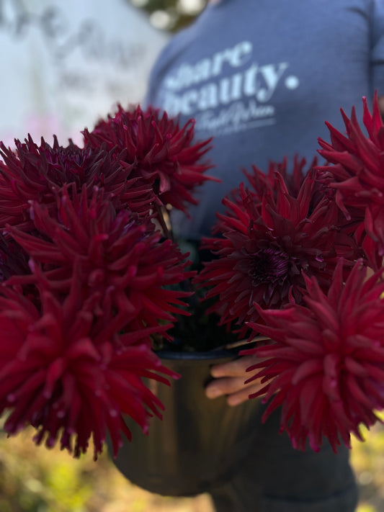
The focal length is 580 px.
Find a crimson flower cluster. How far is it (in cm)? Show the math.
Location: (270, 247)
Opposite edges: (215, 310), (316, 182)
Size in the image = sqrt((316 - 215)**2 + (310 - 182)**2) = 163 px
True size ~ 18.5 cm
Distance from the camera = focal length * true size / size in the image = 580 * 18.5 / 163 = 65.8 cm
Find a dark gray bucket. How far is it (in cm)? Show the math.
Location: (189, 432)
Opposite edges: (158, 492), (232, 350)
Size in the image = sqrt((232 - 158)**2 + (492 - 350)**2) = 160 px
True size ~ 24.5 cm
Distance from the camera = focal length * true size / size in the image = 580 * 24.5 / 160 = 88.8 cm
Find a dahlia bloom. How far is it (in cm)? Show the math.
Location: (104, 258)
Opposite edges: (8, 225), (186, 313)
Size in the image = sqrt((186 - 8)**2 + (313 - 225)**2) = 199 px
True size ~ 19.7 cm
Distance from the camera = focal length * true size / size in the image = 580 * 19.7 / 199 = 57.4 cm
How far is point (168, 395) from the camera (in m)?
0.817
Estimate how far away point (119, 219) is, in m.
0.579
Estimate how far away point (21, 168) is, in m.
0.644
